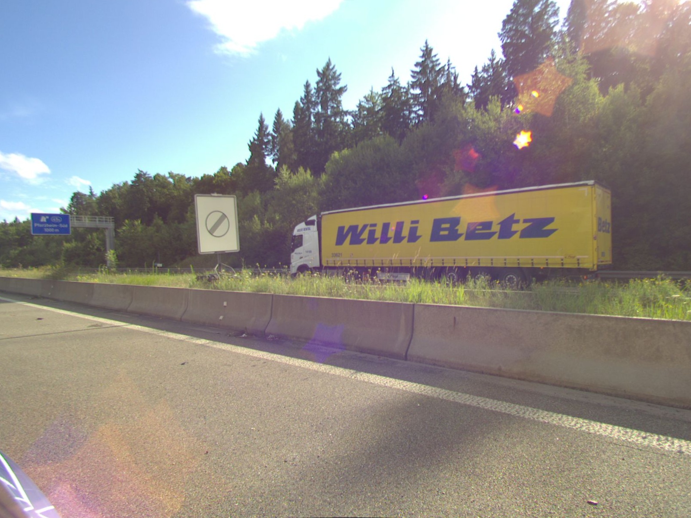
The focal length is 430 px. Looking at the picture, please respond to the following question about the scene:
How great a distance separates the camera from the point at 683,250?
21227mm

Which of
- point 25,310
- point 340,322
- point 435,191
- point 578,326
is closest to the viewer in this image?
point 578,326

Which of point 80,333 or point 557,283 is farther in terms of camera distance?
point 80,333

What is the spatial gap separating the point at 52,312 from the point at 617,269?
65.3ft

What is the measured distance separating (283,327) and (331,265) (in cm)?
1493

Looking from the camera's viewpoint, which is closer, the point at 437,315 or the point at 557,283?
the point at 437,315

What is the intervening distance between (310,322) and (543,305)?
4106 mm

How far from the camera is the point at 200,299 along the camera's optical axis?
11.2 metres

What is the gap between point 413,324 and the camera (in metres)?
6.60

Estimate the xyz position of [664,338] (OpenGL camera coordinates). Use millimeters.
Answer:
(3383, -820, -4525)

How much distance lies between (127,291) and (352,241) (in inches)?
447

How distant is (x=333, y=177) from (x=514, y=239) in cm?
2265

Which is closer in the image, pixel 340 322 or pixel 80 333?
pixel 340 322

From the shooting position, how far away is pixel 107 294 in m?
15.1

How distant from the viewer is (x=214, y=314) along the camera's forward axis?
1031 cm

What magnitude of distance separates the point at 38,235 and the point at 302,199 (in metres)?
45.3

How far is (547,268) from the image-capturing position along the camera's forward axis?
16.2 m

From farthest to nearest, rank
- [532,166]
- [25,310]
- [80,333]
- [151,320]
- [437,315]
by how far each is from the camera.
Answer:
[532,166] → [25,310] → [151,320] → [80,333] → [437,315]

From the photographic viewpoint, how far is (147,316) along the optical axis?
12.5 m

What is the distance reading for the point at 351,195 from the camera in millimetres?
32974

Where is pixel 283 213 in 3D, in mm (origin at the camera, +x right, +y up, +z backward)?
(-5792, 4179, -40894)

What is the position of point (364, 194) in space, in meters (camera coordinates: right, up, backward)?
(1.52, 4.92, -33.70)

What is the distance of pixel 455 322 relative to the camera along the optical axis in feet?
20.1
